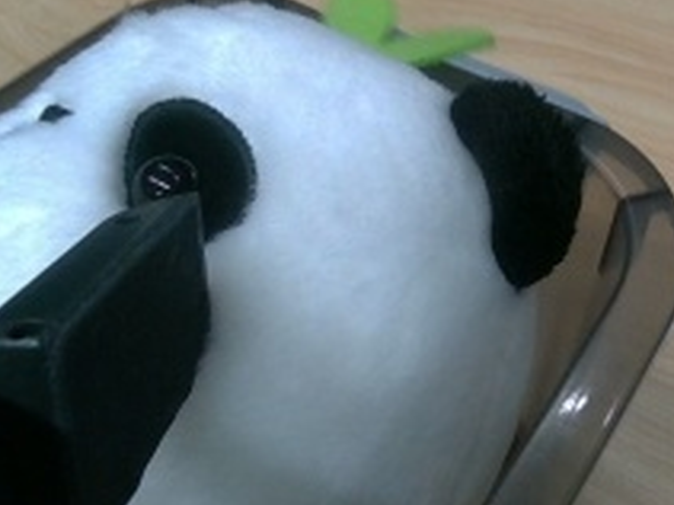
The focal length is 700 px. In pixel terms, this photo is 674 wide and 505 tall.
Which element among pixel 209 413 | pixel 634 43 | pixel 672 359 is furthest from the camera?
pixel 634 43

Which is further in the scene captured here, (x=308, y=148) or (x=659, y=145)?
(x=659, y=145)

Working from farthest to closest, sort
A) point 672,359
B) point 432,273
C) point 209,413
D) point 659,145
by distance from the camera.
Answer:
point 659,145 → point 672,359 → point 432,273 → point 209,413

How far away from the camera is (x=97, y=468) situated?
2.78 inches

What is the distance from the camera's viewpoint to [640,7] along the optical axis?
0.348 m

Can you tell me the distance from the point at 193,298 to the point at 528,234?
8.4cm

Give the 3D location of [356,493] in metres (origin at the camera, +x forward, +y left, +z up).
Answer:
(0.135, -0.004, -0.045)

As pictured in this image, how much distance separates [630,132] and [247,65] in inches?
8.37

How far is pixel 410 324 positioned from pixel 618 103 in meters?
0.226

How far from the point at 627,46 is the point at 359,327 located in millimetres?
271

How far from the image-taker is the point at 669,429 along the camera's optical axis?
0.224 meters

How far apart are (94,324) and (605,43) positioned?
0.333 meters

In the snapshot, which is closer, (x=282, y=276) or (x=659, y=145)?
(x=282, y=276)

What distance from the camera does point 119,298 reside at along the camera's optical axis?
0.074m

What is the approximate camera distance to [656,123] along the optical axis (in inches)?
11.83

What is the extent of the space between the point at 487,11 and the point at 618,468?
25.4 centimetres

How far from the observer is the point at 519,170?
0.494ft

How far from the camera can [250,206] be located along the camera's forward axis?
5.51 inches

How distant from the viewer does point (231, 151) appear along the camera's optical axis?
140 millimetres

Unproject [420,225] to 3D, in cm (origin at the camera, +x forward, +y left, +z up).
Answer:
(14.4, -1.7, 0.6)

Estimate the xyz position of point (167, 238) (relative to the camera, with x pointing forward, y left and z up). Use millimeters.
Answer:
(85, 20, 2)

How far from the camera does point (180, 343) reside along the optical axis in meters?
0.089

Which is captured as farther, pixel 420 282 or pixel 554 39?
pixel 554 39
